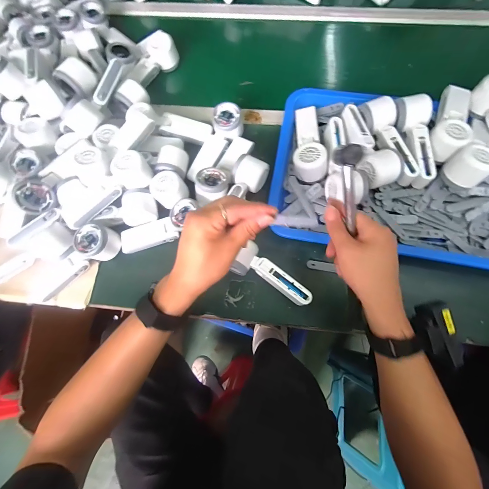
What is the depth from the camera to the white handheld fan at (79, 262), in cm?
44.6
